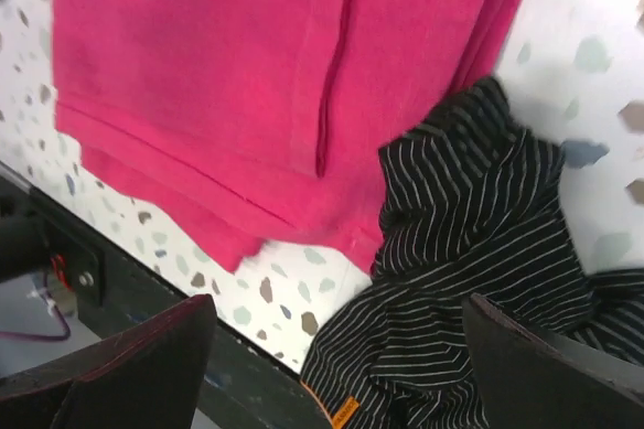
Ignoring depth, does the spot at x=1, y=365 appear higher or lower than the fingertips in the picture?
lower
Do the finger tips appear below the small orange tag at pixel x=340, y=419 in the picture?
no
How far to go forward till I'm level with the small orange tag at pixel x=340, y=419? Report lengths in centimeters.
1.2
